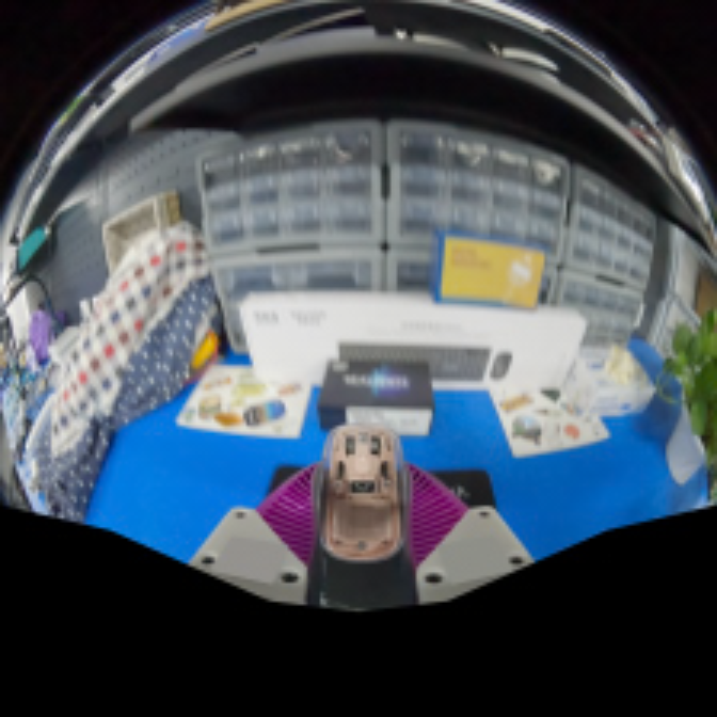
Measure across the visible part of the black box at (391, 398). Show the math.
Physical size ≈ 13.8 cm
Edge pixels: (321, 398), (430, 398)
Size in the image = 430 - 321 = 109 px
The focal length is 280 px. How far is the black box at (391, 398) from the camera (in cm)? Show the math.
Distance = focal length · physical size / size in the image = 280 · 13.8 / 109 = 35.4 cm
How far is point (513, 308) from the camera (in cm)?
34.4
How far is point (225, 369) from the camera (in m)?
0.481
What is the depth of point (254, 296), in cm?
40.8
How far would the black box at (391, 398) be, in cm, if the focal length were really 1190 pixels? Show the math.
Distance = focal length · physical size / size in the image = 1190 · 13.8 / 109 = 150.7 cm
